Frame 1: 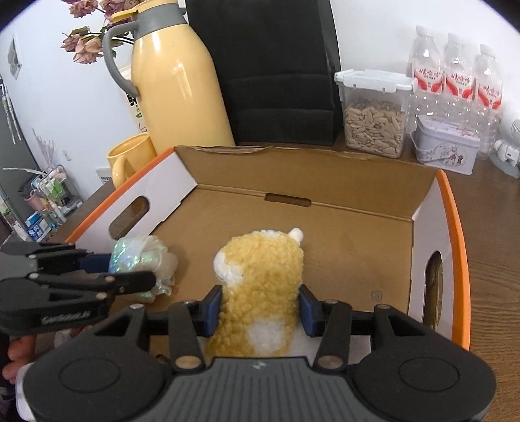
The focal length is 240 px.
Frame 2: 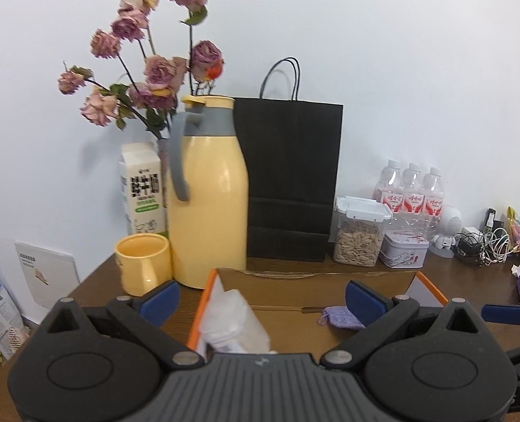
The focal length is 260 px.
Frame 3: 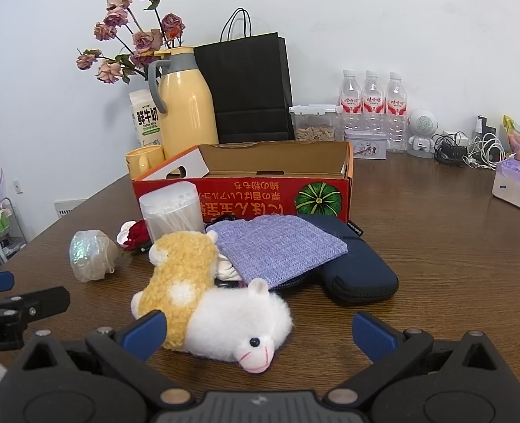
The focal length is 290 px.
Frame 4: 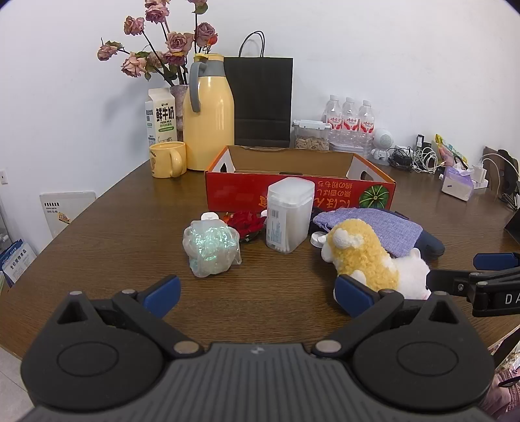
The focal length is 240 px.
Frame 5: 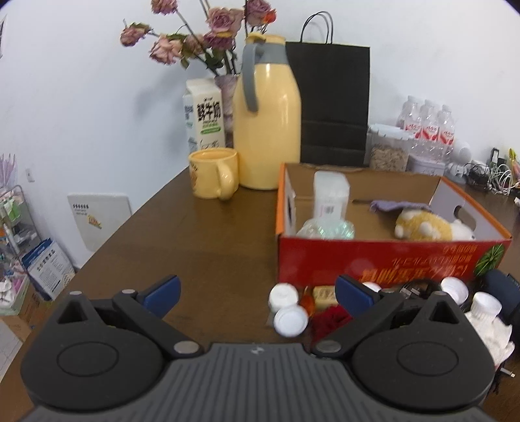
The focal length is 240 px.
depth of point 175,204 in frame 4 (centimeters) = 43.6
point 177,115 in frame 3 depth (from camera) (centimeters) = 61.3
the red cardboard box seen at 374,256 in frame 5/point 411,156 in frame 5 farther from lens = point 411,156 in frame 5
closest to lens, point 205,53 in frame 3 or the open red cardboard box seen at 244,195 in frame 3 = open red cardboard box seen at 244,195 in frame 3
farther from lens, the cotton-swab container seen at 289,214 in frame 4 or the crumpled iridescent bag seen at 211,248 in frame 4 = cotton-swab container
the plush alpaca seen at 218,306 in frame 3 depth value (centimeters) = 19.0
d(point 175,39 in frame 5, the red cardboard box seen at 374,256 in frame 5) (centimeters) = 54.8
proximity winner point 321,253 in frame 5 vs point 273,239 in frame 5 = point 321,253 in frame 5
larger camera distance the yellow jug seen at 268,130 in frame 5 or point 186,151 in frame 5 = point 186,151 in frame 5
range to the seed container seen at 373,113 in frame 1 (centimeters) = 29.6
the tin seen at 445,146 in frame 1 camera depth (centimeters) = 26.5
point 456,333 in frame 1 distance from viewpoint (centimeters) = 8.4
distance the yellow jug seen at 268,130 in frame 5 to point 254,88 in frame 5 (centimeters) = 8.7
